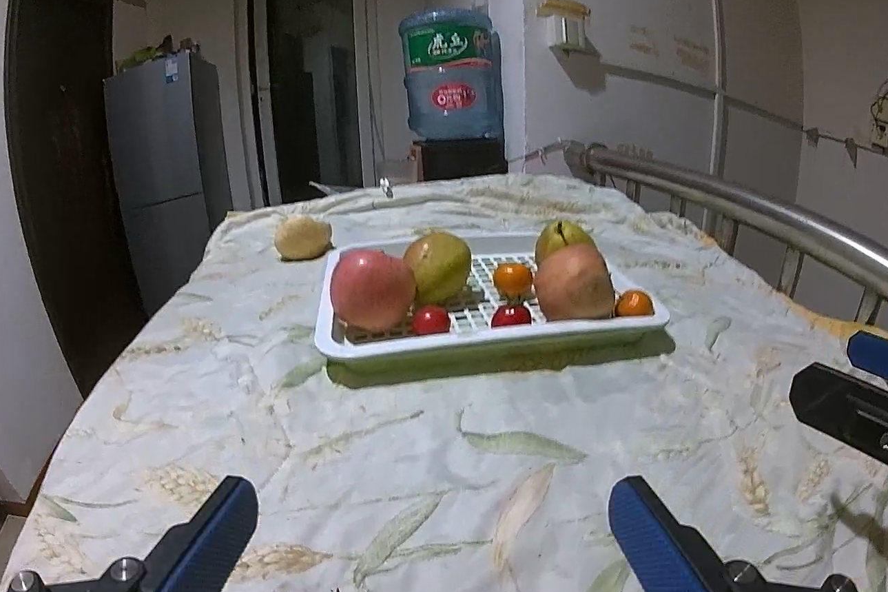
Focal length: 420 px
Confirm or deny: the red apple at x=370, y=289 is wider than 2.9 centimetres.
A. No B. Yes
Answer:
B
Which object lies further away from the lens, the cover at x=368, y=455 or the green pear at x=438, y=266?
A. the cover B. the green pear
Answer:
B
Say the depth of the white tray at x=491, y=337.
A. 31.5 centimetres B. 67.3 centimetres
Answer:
A
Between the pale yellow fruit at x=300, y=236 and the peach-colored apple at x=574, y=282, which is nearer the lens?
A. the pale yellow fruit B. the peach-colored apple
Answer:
B
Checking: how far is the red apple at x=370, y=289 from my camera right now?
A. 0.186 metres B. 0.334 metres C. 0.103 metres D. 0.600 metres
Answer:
B
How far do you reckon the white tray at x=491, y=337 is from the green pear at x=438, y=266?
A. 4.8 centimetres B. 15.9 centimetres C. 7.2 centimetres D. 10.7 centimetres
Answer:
D
